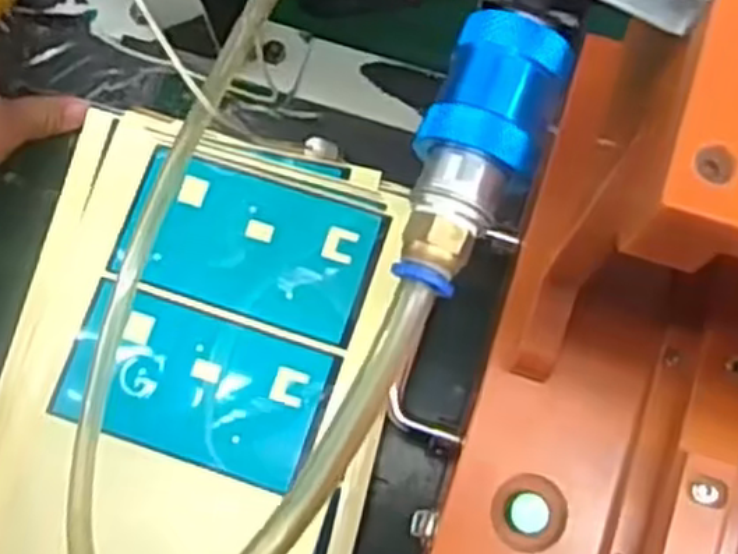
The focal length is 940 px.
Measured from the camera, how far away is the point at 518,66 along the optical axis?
0.205 metres

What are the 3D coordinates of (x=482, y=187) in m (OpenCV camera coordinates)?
(0.025, -0.019, 0.202)

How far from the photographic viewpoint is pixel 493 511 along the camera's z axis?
0.382m

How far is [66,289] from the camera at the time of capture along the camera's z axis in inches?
18.77

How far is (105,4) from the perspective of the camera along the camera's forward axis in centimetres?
57.1

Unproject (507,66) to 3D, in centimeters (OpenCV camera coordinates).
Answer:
(3.0, -4.6, 20.5)

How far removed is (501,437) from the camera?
1.262 feet

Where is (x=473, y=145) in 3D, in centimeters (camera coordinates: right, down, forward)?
(2.3, -2.8, 20.2)

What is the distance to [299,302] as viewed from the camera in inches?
18.44

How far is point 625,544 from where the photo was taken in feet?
1.201

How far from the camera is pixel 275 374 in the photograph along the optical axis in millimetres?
458

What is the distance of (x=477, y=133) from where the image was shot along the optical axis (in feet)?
0.664
